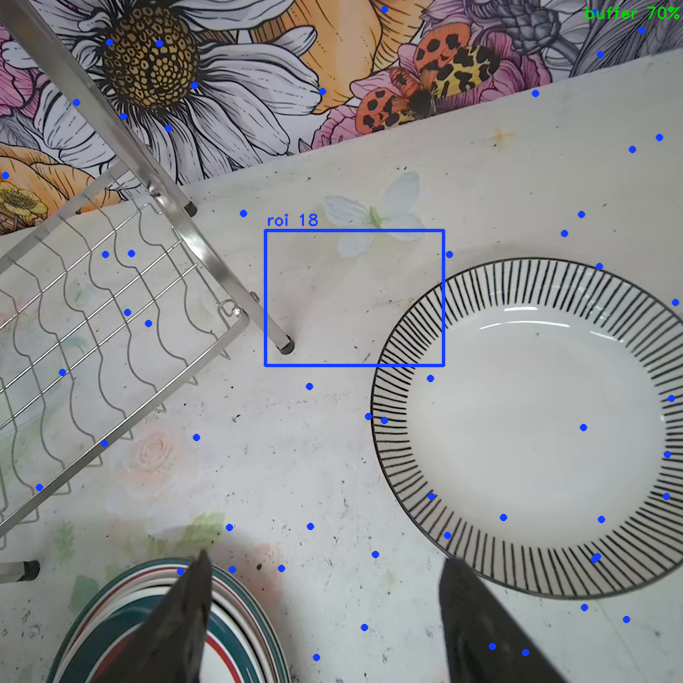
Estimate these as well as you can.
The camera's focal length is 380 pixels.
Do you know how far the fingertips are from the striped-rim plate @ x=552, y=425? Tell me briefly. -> 9.1 inches in a straight line.
